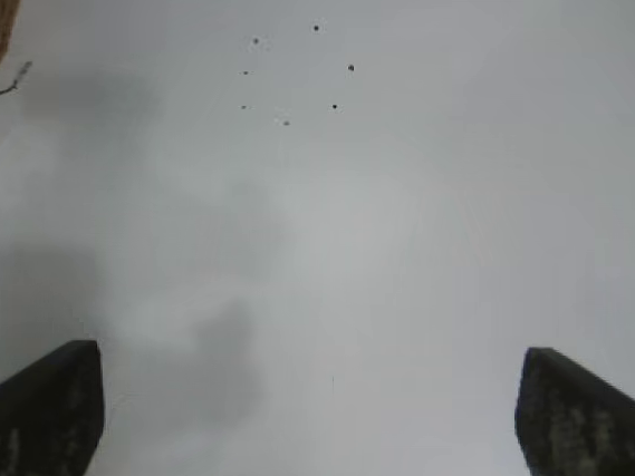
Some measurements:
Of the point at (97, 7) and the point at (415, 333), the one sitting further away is the point at (97, 7).
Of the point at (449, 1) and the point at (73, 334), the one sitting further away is the point at (449, 1).
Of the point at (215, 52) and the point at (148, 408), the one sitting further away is the point at (215, 52).
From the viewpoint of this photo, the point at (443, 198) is 0.38m away.
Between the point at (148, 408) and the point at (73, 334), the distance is 0.07m.
